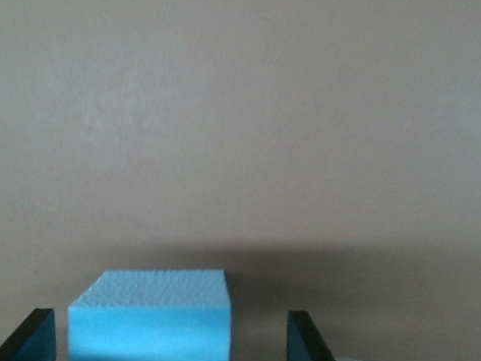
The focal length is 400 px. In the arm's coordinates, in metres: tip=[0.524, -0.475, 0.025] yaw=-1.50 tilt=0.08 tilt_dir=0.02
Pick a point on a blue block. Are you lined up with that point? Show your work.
Blue block: pixel (151, 337)
Where the gripper would land: (172, 318)
Error right in the picture ≈ -0.005 m
Error up in the picture ≈ 0.008 m (as if seen from straight overhead; perspective puts the point's pixel below the landing spot)
Picture right, in the arm's axes = (cos(yaw), sin(yaw)) = (cos(-1.50), sin(-1.50)) = (0.071, -0.997)
Picture up, in the arm's axes = (-sin(yaw), cos(yaw)) = (0.997, 0.071)
Move = error right × picture right + error up × picture up = -0.005 × (0.071, -0.997) + 0.008 × (0.997, 0.071) = (0.008, 0.006) m
Goal = tip + move = (0.524, -0.475) + (0.008, 0.006) = (0.532, -0.469) m
Distance to move = √(0.008² + 0.006²) = 0.010 m
Lined up (within 0.02 m)? 0.010 < 0.02, so yes
